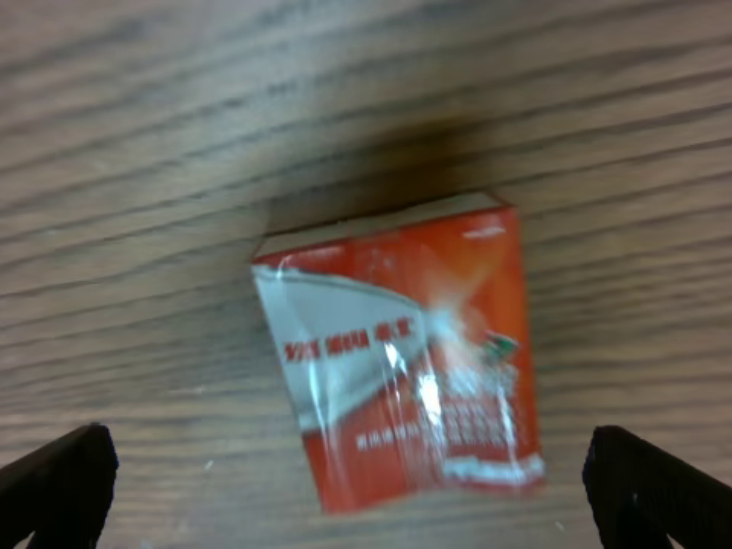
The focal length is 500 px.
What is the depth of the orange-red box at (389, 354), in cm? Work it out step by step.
Physical size ≈ 6.7 cm
Opposite edges: (282, 367), (528, 339)
Size in pixels = √((528 - 282)² + (367 - 339)²) = 248 px
Distance = focal length × physical size / size in pixels = 500 × 6.7 / 248 = 13.5 cm
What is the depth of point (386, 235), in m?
0.12
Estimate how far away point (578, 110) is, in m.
0.14
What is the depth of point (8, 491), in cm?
6.7
